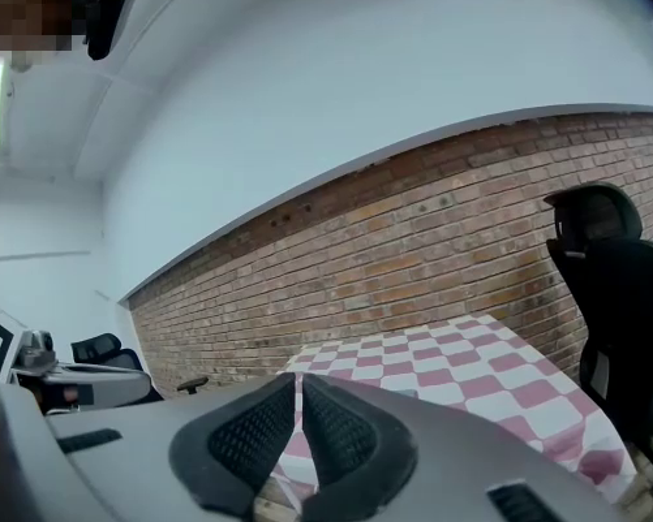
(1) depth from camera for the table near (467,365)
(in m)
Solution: 0.410 meters
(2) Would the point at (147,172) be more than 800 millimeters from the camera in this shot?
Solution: yes
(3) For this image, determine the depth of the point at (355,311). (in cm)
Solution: 82.9 centimeters
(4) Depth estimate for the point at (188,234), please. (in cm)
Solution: 97.5 centimeters
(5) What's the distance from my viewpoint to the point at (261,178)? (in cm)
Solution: 80.5 centimeters
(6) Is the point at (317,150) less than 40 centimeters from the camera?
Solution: no
